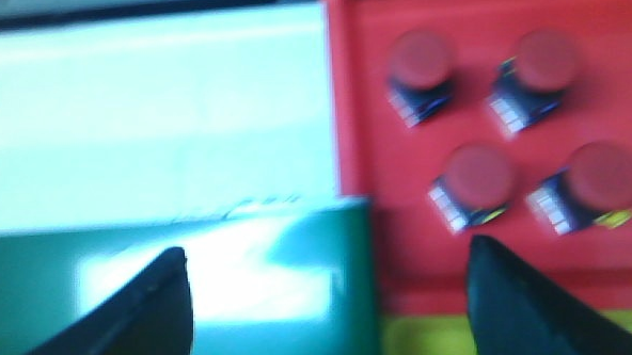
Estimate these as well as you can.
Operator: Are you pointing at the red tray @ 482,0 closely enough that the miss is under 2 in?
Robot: no
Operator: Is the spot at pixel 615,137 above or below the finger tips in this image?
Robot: above
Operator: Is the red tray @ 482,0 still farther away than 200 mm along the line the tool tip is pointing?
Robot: yes
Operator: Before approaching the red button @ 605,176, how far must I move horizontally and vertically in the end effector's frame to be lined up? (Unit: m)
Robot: 0.143 m right; 0.045 m down
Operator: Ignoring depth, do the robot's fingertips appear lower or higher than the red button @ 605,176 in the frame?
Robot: lower
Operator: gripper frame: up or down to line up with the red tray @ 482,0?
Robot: up
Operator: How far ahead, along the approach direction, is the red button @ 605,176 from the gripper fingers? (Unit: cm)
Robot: 15.5 cm
